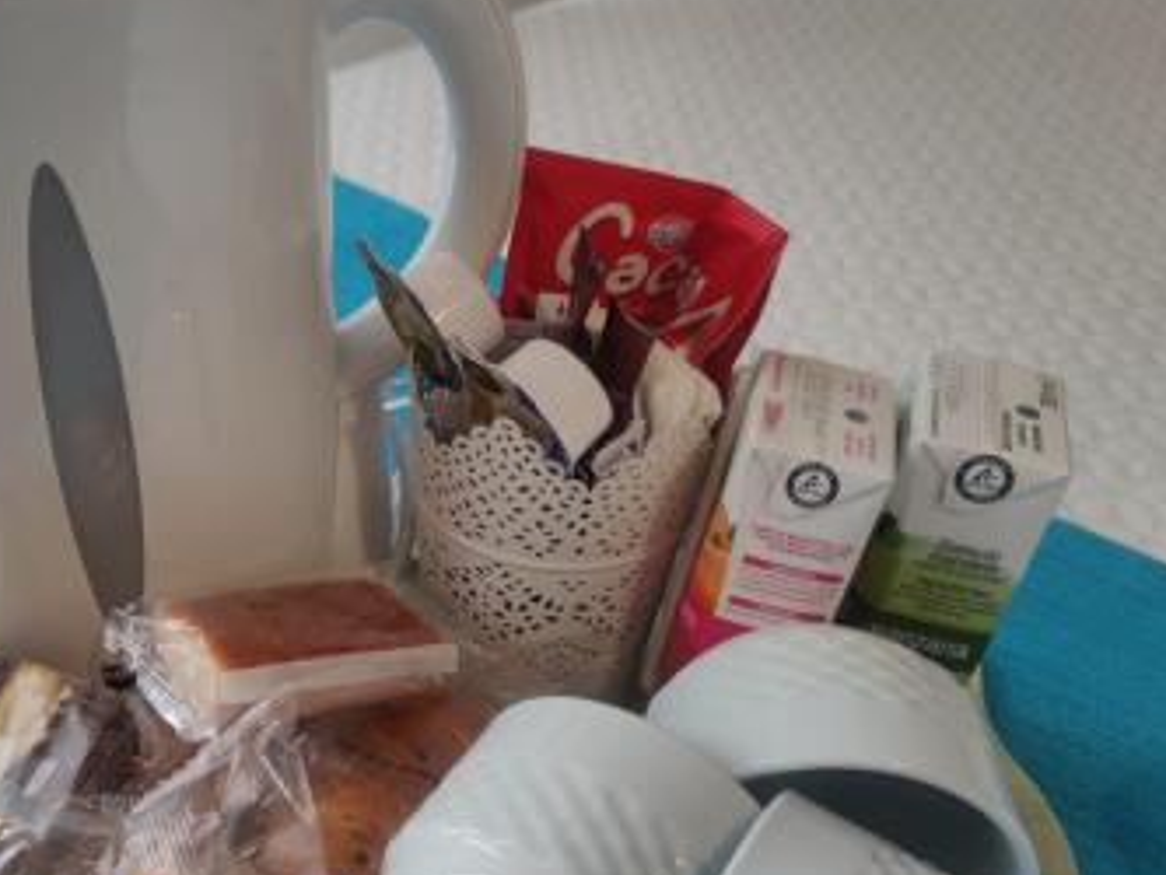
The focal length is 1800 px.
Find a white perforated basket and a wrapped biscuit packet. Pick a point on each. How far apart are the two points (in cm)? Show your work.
White perforated basket: at (561, 533), depth ≈ 45.5 cm
Wrapped biscuit packet: at (278, 649), depth ≈ 46.0 cm
Gap across the image ≈ 7.8 cm
Depth gap = 46.0 - 45.5 = 0.5 cm
Distance = √(gap across the image² + depth gap²) = √(7.8² + 0.5²) = 7.8 cm
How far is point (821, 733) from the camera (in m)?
0.40
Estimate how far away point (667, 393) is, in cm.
44.4
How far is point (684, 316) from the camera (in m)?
0.49
